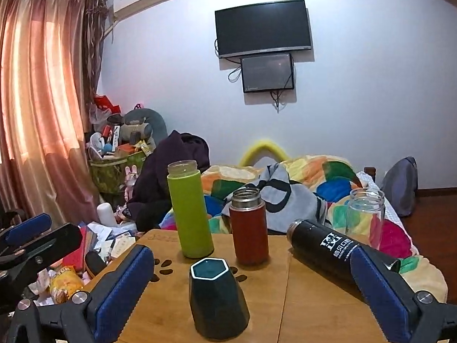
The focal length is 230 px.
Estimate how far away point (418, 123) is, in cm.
160.0
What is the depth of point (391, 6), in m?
1.280
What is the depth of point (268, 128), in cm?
189.1
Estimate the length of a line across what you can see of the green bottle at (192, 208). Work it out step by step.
Physical span ~ 6.1 cm
Endpoints: (173, 212), (205, 206)
Span in the image = sqrt((205 - 173)**2 + (212 - 206)**2) = 33 px
